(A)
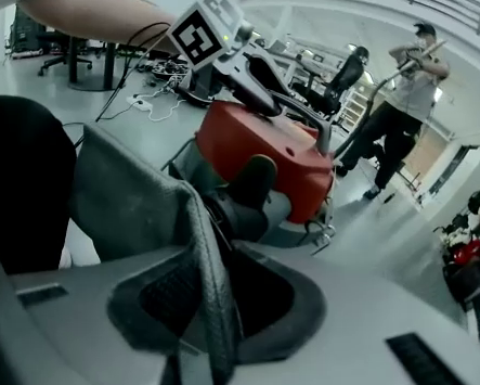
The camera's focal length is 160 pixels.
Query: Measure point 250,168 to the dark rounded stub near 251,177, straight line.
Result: I get 0.8cm.
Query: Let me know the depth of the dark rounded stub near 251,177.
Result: 13.5cm or so.
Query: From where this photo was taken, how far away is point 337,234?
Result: It's about 80.7cm away.
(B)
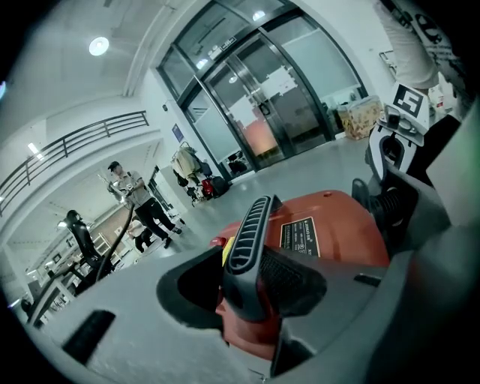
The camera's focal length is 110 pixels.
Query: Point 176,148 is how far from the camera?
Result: I'd estimate 292.9cm.
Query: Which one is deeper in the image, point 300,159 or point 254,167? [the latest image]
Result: It's point 254,167.
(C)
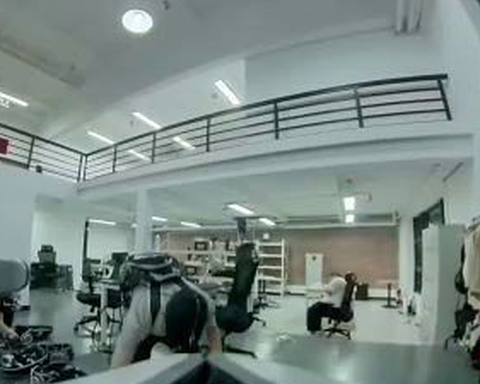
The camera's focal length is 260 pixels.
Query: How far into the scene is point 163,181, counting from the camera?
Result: 477.6cm.
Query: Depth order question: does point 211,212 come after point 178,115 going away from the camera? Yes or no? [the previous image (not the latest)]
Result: no
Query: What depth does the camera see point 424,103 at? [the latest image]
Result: Close to 342.1cm.
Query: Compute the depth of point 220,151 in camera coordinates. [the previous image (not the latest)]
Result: About 278.2cm from the camera.
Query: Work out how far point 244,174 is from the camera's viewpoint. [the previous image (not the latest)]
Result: I'd estimate 280.3cm.
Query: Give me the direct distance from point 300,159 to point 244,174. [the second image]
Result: Straight line: 141.8cm.
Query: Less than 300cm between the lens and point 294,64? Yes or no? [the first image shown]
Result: yes
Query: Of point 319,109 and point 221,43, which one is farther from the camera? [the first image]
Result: Point 319,109 is further away.
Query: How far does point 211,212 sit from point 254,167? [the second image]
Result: ~139.1cm
